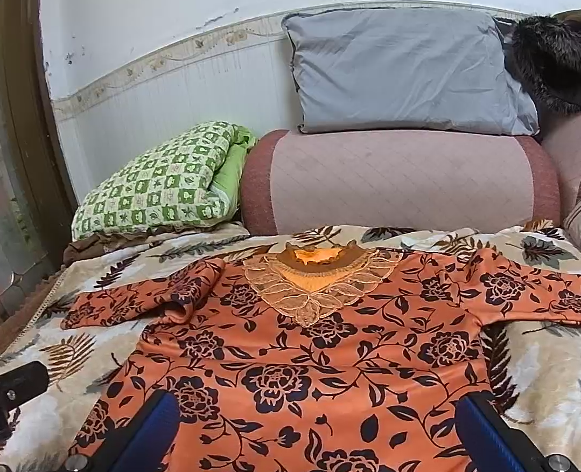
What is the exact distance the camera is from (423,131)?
0.758 metres

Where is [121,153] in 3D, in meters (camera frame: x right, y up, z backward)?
(-0.664, 0.349, -1.167)

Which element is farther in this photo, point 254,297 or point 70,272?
point 70,272

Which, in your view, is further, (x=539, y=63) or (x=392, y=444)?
(x=539, y=63)

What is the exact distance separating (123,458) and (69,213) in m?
1.433

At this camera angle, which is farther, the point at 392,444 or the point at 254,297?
the point at 254,297

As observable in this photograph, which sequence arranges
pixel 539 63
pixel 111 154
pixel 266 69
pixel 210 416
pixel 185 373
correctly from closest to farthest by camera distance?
1. pixel 210 416
2. pixel 185 373
3. pixel 539 63
4. pixel 266 69
5. pixel 111 154

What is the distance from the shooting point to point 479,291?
1.396ft

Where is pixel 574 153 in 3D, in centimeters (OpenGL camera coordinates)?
(70.4, 25.1, -59.6)

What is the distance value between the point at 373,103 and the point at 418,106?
0.112m

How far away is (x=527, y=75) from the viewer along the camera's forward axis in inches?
26.23

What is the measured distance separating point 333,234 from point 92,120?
43.73 inches

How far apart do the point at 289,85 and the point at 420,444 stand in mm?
970

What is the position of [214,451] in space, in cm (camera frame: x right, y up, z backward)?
(-7.9, -20.4, -26.5)

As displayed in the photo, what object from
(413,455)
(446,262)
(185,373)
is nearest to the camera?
(413,455)

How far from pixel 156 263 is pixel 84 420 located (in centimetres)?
42.4

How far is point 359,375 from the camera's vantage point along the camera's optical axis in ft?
1.063

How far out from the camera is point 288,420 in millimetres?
298

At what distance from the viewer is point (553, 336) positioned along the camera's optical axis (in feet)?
1.005

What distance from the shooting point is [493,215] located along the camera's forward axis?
2.165 feet

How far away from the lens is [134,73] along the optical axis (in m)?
1.017

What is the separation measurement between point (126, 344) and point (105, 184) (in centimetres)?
59.6

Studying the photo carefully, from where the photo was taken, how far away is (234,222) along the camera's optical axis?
2.744 feet
